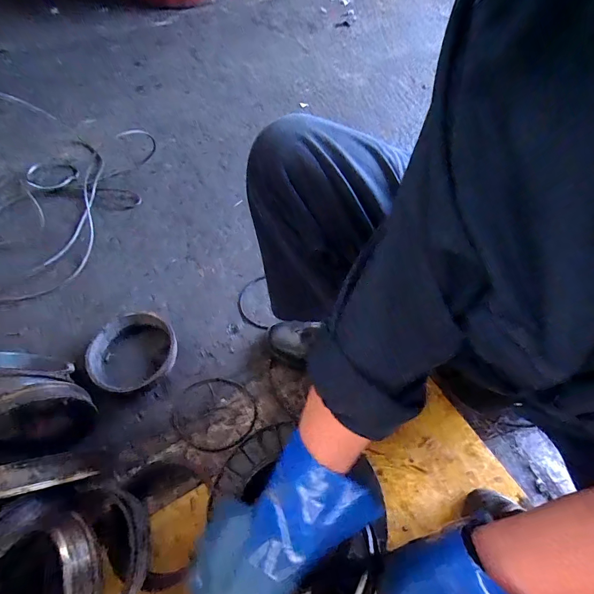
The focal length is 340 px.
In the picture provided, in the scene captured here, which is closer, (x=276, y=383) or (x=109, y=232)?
(x=276, y=383)

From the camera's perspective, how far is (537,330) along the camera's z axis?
203 millimetres

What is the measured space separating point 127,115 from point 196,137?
10.69 inches

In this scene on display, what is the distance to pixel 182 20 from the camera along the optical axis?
1415 millimetres

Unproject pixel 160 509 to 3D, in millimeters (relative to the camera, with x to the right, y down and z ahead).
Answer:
(-233, 361, 581)

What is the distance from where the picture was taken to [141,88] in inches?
48.10

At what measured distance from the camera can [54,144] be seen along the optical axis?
1.107m

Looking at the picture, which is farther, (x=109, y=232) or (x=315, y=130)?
(x=109, y=232)

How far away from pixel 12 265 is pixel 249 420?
0.728m

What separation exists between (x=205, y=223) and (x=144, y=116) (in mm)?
525

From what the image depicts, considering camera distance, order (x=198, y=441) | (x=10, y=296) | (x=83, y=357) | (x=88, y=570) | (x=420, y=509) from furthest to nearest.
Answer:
(x=10, y=296)
(x=83, y=357)
(x=198, y=441)
(x=420, y=509)
(x=88, y=570)

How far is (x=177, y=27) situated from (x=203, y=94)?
454 millimetres

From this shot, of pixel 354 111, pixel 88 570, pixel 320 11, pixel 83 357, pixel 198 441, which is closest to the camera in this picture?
pixel 88 570

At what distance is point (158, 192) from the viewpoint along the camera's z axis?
1.020 metres

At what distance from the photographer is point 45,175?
1055mm

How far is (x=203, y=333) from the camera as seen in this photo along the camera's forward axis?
2.473ft

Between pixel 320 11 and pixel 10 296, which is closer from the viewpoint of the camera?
pixel 10 296

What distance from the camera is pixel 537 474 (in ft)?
1.922

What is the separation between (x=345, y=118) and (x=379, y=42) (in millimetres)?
390

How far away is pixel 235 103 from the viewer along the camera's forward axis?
1188mm

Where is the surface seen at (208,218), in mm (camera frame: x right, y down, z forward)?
(-244, -218, 947)

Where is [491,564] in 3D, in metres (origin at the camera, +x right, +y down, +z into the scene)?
(0.166, 0.228, 0.291)

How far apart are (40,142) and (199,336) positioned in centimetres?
93.1
